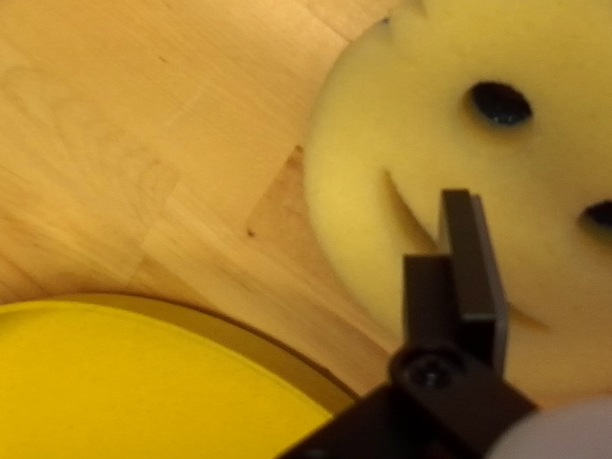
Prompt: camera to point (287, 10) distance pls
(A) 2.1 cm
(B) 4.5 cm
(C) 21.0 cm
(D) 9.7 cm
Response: C

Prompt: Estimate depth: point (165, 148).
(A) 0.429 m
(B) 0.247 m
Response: B

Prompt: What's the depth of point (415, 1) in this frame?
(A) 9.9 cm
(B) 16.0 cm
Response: B

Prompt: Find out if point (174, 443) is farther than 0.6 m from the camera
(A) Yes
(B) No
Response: B

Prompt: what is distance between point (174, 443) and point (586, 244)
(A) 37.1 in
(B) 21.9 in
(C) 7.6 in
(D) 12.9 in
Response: C

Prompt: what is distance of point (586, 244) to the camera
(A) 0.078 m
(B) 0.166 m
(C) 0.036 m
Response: B

